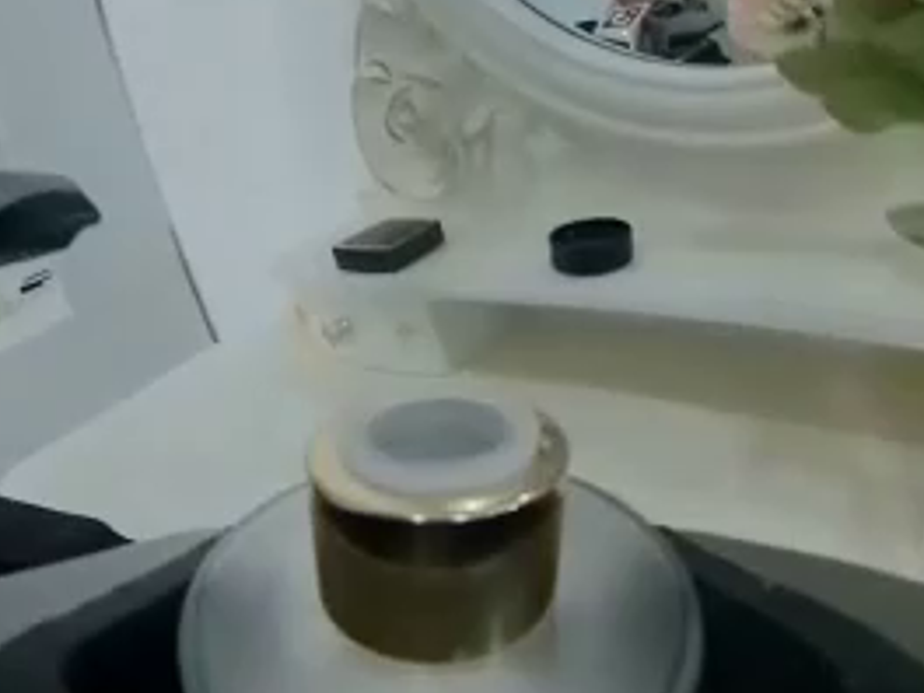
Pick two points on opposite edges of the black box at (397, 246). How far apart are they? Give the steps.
True size: about 7.6 cm
Endpoints: (334, 246), (439, 246)
Apparent size = 439 - 334 = 105 px
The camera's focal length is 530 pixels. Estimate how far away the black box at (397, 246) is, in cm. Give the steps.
Distance from the camera = focal length * true size / apparent size = 530 * 7.6 / 105 = 38.4 cm
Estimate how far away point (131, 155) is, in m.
0.89
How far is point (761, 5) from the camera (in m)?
0.15
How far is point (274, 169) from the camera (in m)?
0.64
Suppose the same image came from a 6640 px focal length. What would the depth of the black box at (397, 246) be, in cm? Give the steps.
Distance from the camera = focal length * true size / apparent size = 6640 * 7.6 / 105 = 480.6 cm
